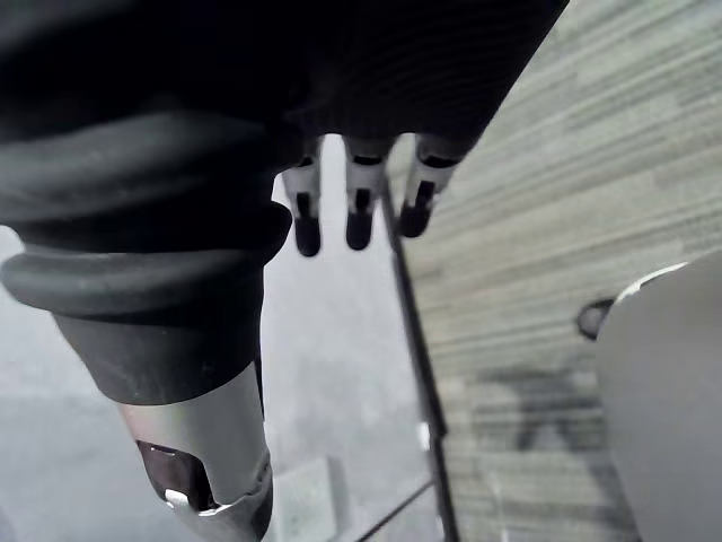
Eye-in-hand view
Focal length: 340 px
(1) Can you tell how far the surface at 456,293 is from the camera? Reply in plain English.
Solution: 655 mm.
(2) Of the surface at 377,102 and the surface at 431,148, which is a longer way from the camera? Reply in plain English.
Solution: It's the surface at 431,148.
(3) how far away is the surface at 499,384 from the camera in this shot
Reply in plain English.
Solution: That's 585 mm.
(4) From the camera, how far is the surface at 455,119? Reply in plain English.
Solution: 73 mm or so.
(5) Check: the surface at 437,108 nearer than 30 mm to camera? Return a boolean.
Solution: False
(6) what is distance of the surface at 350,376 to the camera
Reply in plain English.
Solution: 476 mm from the camera.
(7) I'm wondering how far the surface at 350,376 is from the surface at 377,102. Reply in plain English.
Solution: My estimate is 446 mm.
